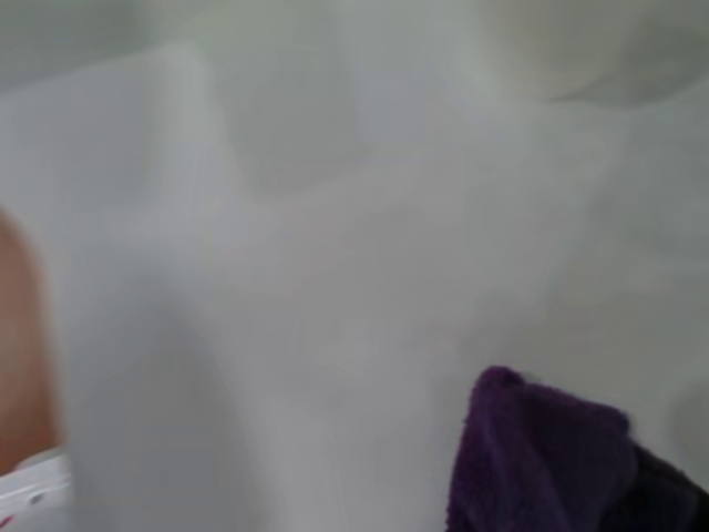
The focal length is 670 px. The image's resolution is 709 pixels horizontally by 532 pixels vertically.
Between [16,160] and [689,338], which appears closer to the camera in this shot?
[689,338]

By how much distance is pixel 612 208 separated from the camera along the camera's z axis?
0.226 m

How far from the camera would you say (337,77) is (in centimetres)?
25.9

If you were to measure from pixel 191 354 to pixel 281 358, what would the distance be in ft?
0.111

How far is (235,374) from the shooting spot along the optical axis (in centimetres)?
23.7

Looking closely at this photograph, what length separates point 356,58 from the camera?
259 millimetres

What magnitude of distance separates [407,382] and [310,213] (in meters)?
0.072

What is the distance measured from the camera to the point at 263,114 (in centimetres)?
26.1

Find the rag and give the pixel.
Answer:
(555, 467)

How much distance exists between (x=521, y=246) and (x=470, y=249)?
0.67 inches

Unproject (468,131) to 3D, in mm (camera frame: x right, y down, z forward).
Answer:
(38, -49, 243)

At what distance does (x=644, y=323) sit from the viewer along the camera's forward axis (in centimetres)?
21.6

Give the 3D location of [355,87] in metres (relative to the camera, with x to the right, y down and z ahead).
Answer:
(-0.003, -0.069, 0.257)

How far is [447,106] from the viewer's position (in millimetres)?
248

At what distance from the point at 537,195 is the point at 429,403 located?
0.081 m

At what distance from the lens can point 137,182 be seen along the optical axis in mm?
267
